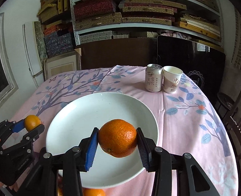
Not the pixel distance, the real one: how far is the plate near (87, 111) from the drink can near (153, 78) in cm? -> 23.5 cm
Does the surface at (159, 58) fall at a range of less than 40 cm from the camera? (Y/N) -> N
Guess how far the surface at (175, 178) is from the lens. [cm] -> 12.3 cm
